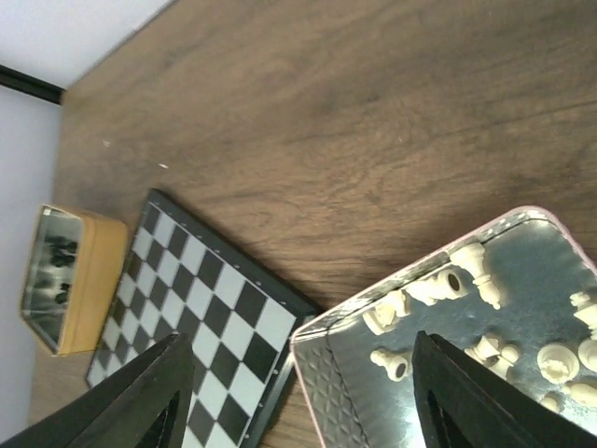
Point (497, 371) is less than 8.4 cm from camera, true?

nope

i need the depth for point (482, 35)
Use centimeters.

about 23.9 cm

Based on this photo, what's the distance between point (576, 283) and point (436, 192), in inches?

about 3.7 in

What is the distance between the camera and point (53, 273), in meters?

about 0.592 m

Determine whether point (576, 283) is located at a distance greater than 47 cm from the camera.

nope

